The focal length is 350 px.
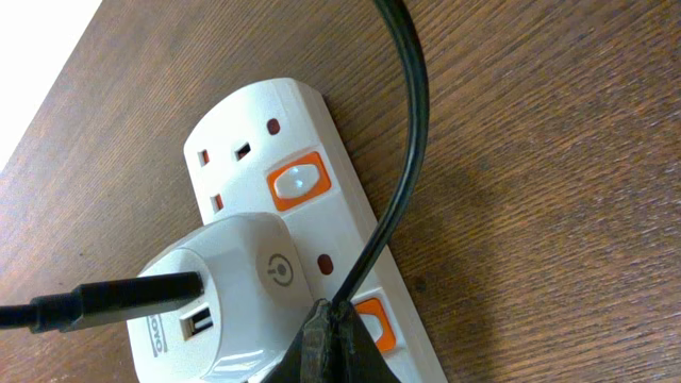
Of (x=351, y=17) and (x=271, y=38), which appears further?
(x=271, y=38)

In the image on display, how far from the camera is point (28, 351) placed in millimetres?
318

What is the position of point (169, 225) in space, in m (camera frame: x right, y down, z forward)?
(-0.102, 0.021, 0.209)

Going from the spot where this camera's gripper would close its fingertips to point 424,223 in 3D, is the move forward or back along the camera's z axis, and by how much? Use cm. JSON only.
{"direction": "forward", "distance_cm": 2.9}

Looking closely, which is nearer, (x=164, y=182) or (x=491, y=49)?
(x=491, y=49)

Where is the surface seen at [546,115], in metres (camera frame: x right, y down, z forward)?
(0.064, -0.023, 0.106)

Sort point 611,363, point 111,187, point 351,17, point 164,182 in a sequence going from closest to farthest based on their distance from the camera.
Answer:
point 611,363, point 351,17, point 164,182, point 111,187

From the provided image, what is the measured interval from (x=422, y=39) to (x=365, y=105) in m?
0.032

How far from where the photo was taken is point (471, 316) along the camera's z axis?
113 millimetres

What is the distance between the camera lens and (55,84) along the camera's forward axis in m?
0.326

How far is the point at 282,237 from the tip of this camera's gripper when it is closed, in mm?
28

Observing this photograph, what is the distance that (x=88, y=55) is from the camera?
0.952ft

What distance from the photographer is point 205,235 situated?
0.100 m

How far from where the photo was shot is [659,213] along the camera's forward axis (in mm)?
90

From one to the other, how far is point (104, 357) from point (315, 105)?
0.241 metres

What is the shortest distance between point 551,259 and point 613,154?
0.034m

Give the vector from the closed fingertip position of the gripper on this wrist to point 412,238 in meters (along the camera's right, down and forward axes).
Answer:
(0.027, -0.017, 0.031)

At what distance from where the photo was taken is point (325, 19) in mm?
155

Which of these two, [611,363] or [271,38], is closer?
[611,363]

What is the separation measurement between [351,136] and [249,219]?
6.1 cm

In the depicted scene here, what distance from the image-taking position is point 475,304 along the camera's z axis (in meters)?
0.113

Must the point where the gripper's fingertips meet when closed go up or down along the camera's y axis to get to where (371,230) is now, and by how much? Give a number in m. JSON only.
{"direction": "up", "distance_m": 0.021}

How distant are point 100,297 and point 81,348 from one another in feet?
0.838

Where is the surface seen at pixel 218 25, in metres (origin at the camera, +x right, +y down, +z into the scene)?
(-0.068, -0.095, 0.197)

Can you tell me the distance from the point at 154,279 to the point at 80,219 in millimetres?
253

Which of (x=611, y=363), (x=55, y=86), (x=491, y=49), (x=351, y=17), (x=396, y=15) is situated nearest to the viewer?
(x=396, y=15)

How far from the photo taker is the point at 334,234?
115 millimetres
